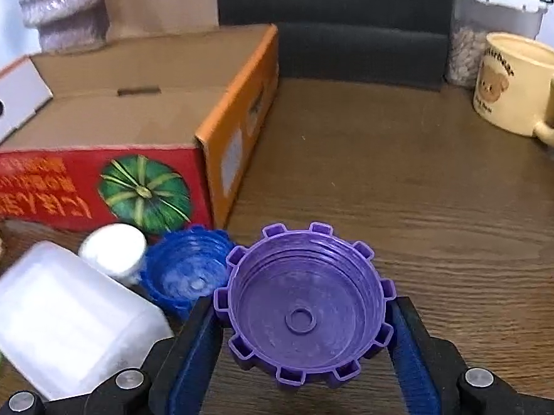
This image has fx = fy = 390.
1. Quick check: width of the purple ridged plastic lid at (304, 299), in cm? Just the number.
5.0
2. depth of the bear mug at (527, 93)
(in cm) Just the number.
29.5
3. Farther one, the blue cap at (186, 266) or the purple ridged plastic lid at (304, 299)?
blue cap
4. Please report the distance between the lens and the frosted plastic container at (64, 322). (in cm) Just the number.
13.2
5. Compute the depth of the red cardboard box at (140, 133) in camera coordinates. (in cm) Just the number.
32.5
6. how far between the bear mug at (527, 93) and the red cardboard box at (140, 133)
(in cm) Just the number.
35.2
